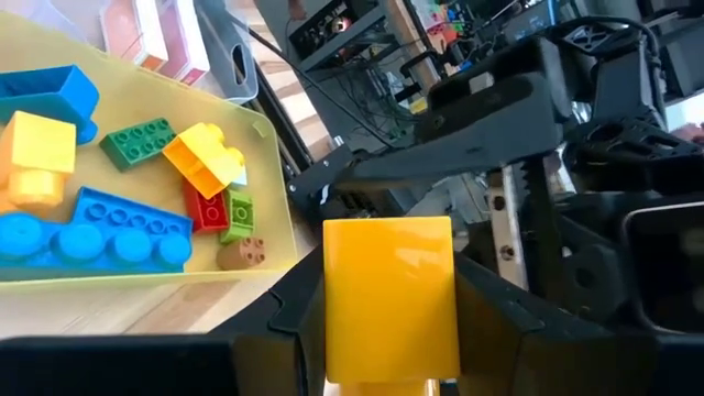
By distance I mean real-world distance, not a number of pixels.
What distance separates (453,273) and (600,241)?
0.079 m

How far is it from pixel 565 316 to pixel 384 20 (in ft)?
5.940

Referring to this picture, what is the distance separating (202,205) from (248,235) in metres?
0.056

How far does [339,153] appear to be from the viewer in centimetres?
61.5

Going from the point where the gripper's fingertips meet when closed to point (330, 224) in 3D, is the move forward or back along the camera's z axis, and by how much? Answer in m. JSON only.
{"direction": "back", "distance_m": 0.020}

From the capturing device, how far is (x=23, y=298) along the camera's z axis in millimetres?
245

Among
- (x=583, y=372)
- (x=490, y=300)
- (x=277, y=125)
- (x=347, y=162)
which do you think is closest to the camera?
(x=583, y=372)

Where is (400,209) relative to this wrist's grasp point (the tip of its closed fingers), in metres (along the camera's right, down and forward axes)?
(0.048, -0.009, 0.335)

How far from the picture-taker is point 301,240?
1.639ft

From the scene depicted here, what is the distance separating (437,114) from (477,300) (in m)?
0.103

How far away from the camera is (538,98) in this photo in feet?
0.402

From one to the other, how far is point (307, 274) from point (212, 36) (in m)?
0.435

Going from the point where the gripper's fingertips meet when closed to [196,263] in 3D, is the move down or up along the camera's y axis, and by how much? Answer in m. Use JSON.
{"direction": "down", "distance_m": 0.043}

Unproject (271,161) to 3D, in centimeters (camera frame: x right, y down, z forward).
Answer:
(-9.8, -4.7, 41.9)

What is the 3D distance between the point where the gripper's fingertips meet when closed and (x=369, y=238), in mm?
25

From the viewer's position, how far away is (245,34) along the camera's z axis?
443 millimetres

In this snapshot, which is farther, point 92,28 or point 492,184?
point 92,28

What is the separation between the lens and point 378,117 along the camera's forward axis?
2.599m

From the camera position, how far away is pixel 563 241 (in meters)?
0.136

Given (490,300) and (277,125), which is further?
(277,125)

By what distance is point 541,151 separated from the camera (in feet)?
0.404

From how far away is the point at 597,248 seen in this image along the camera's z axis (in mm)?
127

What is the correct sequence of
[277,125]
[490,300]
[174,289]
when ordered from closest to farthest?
[490,300] → [174,289] → [277,125]

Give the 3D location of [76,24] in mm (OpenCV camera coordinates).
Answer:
(-270, -172, 343)

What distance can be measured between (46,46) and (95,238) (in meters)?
0.151

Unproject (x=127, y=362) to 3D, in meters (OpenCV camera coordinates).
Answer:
(-0.022, 0.016, 0.035)

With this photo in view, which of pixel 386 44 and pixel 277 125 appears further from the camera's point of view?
pixel 386 44
